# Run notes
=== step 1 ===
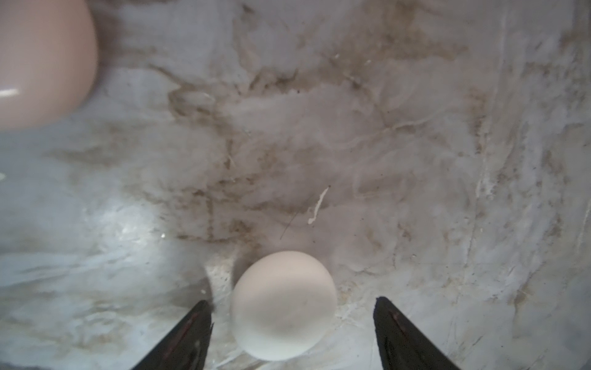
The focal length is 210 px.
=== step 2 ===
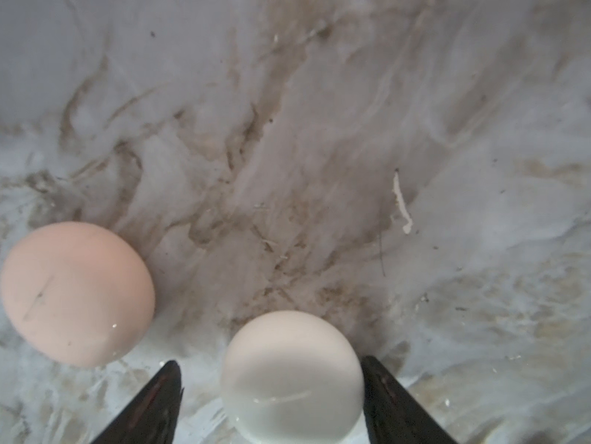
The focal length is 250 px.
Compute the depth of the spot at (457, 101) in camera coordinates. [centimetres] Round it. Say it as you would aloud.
eight centimetres
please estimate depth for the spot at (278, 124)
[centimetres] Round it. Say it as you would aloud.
eight centimetres
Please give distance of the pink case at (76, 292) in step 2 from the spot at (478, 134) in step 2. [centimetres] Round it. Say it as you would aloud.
thirteen centimetres
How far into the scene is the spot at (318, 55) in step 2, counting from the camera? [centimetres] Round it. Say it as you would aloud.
seven centimetres
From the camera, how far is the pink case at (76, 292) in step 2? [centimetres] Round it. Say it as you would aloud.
seven centimetres
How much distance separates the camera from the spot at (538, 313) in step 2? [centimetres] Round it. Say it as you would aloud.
nine centimetres
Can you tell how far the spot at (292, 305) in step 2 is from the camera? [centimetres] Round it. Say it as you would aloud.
nine centimetres
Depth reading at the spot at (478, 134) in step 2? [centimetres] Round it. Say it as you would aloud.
eight centimetres
